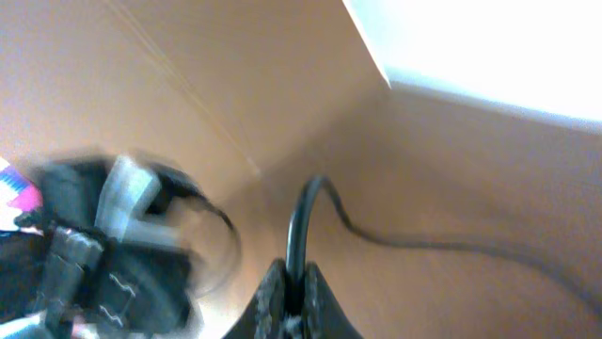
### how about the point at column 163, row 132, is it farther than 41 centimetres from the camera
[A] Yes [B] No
[A] Yes

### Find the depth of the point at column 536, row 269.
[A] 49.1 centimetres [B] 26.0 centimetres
[B] 26.0 centimetres

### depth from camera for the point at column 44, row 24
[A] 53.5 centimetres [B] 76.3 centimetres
[A] 53.5 centimetres

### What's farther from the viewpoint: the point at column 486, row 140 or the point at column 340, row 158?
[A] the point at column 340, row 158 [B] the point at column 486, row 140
[A] the point at column 340, row 158

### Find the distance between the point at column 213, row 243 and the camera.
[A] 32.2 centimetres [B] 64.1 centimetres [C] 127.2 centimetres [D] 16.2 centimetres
[B] 64.1 centimetres

